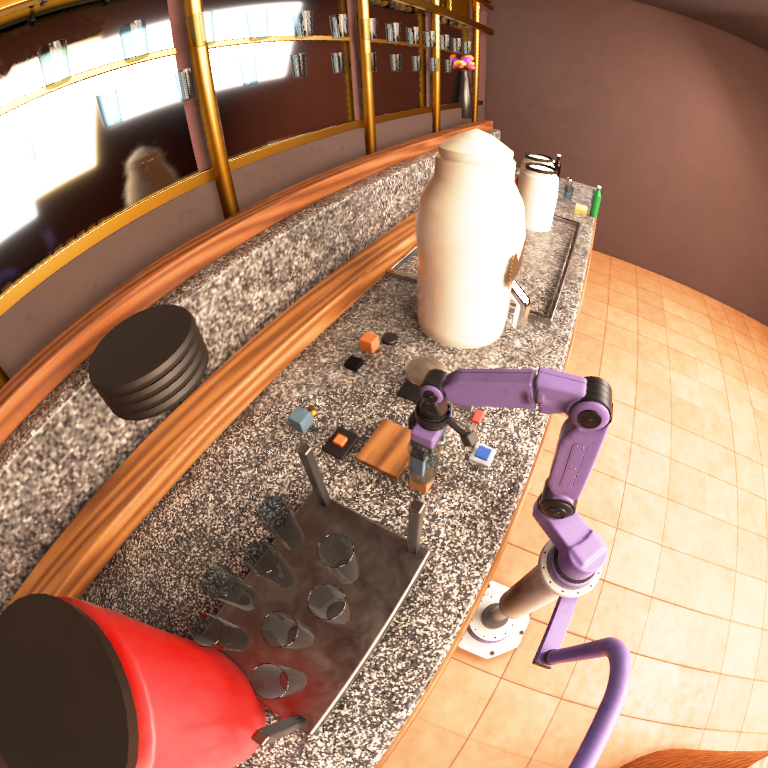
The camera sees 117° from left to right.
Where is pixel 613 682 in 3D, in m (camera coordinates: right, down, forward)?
(0.291, 0.378, 0.307)

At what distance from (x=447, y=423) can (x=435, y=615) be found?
1.413 feet

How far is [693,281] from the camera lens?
3.309 meters

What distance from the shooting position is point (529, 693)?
3.888 feet

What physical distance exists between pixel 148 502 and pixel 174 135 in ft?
4.091

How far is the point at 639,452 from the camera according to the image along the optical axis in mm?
2004

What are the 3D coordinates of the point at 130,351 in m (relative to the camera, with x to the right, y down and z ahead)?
(-0.499, -0.064, 0.625)

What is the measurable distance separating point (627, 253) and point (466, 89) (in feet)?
8.552

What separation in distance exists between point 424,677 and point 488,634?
92.4 centimetres

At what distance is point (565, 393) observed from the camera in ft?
1.683

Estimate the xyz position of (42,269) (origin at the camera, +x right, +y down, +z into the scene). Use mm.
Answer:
(-1058, -355, 788)

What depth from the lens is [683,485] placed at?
179.9 centimetres

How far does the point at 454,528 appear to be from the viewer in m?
0.852

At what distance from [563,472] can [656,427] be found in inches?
84.90

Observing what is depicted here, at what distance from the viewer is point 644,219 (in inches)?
128.20

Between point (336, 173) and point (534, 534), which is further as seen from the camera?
point (534, 534)

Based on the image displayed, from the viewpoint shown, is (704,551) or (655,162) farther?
(655,162)

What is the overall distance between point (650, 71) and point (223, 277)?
14.158 feet

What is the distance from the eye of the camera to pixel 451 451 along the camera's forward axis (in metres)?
1.005

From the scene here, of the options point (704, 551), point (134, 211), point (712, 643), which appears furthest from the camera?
point (704, 551)

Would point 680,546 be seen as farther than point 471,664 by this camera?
Yes

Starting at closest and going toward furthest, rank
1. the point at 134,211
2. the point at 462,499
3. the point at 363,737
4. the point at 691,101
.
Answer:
1. the point at 363,737
2. the point at 462,499
3. the point at 134,211
4. the point at 691,101

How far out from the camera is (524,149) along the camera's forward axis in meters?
3.511
